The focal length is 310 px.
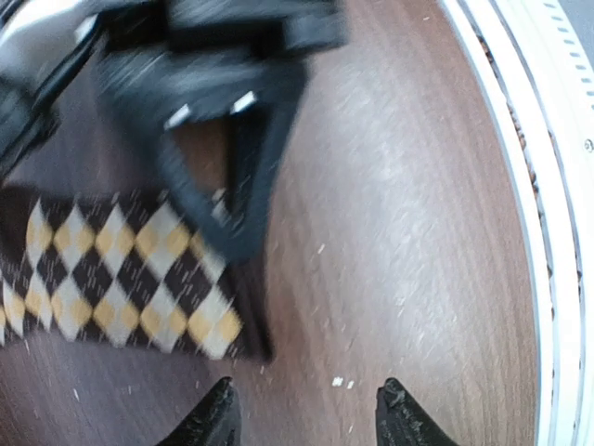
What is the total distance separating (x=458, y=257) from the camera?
14.9 cm

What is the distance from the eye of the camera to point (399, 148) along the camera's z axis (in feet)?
0.486

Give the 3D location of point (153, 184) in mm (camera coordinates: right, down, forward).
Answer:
(-76, -24, 143)

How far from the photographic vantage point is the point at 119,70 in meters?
0.067

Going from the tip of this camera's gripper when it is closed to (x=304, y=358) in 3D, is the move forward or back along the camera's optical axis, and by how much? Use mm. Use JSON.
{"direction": "forward", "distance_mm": 53}

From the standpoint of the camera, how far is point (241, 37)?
0.241 ft

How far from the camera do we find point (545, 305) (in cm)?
15.1

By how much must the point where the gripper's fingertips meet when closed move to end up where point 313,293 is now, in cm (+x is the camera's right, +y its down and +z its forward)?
(0.3, -2.4, 5.3)

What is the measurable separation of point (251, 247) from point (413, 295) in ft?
0.273

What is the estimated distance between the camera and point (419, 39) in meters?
0.149

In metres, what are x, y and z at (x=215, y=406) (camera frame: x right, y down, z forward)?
(-0.024, 0.047, 0.074)

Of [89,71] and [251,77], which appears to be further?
[89,71]

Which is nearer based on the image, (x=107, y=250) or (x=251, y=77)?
(x=251, y=77)

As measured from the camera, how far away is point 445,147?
14.9 cm

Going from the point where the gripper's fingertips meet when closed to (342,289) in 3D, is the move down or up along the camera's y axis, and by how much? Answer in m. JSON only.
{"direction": "up", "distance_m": 0.026}

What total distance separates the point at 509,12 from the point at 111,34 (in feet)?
0.780

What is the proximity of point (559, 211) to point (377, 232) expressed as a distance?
0.409 feet

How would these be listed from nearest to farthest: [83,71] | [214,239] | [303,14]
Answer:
[303,14] → [214,239] → [83,71]

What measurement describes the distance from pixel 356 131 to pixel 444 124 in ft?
0.162

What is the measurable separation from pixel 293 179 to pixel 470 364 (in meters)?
0.140

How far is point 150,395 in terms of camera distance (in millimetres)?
143

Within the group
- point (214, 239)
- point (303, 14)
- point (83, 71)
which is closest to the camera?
point (303, 14)

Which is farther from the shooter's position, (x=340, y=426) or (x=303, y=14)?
(x=340, y=426)

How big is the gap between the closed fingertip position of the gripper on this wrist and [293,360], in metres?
0.054

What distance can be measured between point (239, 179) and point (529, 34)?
220 millimetres

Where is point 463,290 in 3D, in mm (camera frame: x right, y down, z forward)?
(84, 30, 149)

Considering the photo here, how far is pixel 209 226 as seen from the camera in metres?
0.109
